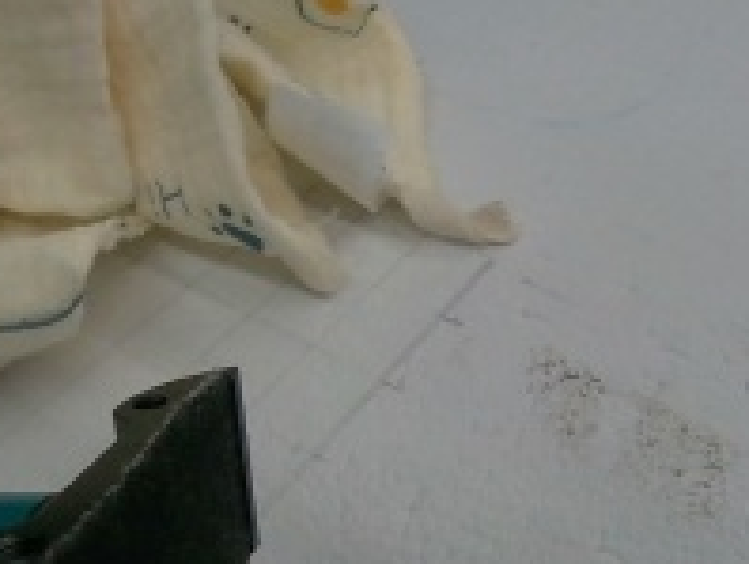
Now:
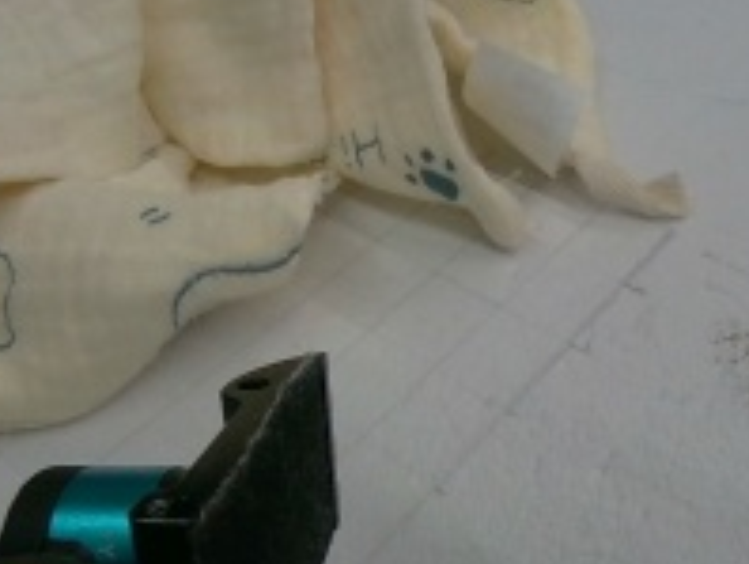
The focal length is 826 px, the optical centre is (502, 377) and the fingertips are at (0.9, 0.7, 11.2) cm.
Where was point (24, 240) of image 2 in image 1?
out of view
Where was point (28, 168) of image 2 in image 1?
out of view
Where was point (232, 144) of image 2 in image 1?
[34, 192]
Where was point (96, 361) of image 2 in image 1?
out of view
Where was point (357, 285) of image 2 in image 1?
[165, 333]
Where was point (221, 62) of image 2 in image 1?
[17, 105]
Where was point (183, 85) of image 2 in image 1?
out of view
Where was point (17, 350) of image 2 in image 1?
out of view
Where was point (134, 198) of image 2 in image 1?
out of view
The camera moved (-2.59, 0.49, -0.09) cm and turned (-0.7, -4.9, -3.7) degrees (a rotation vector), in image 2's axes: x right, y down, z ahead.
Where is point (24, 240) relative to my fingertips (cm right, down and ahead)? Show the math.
In image 1: out of view, so can't triangulate
Estimated depth ≈ 16.1 cm
Right of the camera = (x − centre x) × depth ÷ focal length = (24 − 502) × 16.1 ÷ 826 = -9.3 cm
Down from the camera = (y − centre y) × depth ÷ focal length = (240 − 377) × 16.1 ÷ 826 = -2.7 cm
Offset = (right, down, depth) − fingertips = (-9.3, -2.7, 16.1) − (0.9, 0.7, 11.2) = (-10.2, -3.4, 4.9) cm
Would closing now pinch that exact spot? no
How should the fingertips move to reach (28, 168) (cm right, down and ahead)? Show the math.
In image 1: out of view, so can't triangulate
Estimated depth ≈ 16.7 cm
Right of the camera = (x − centre x) × depth ÷ focal length = (28 − 502) × 16.7 ÷ 826 = -9.6 cm
Down from the camera = (y − centre y) × depth ÷ focal length = (168 − 377) × 16.7 ÷ 826 = -4.2 cm
Offset = (right, down, depth) − fingertips = (-9.6, -4.2, 16.7) − (0.9, 0.7, 11.2) = (-10.5, -4.9, 5.5) cm
Would closing now pinch that exact spot? no
